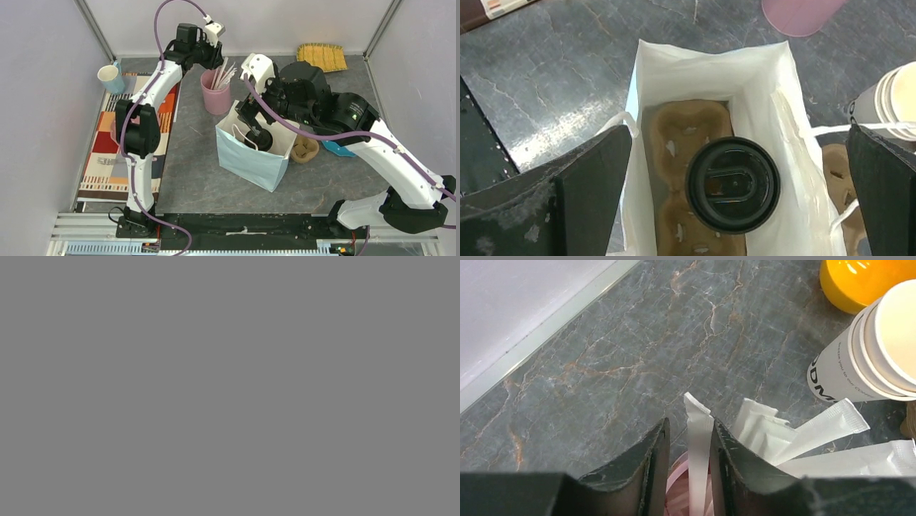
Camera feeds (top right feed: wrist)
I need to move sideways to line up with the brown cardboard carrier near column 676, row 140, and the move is 8.4 centimeters left.
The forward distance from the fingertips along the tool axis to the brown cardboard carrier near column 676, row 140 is 18.6 centimeters.
